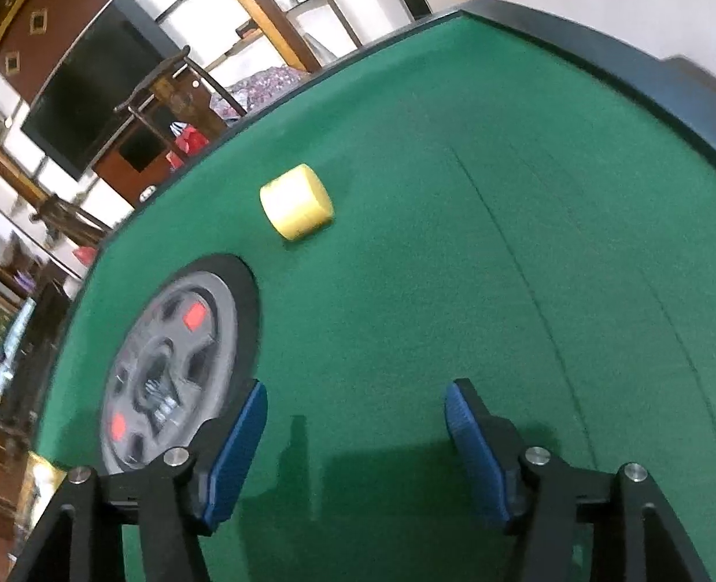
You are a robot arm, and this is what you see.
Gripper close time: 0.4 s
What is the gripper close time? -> 0.4 s
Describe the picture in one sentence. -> A gripper with blue pads is over a green table holding a yellow cylinder and a round grey and black disc, with chairs in the background.
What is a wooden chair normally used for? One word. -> Sitting
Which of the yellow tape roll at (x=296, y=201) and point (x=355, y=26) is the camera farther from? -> point (x=355, y=26)
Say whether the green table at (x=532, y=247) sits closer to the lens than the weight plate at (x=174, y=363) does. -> Yes
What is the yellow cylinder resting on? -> The yellow cylinder is on the green table.
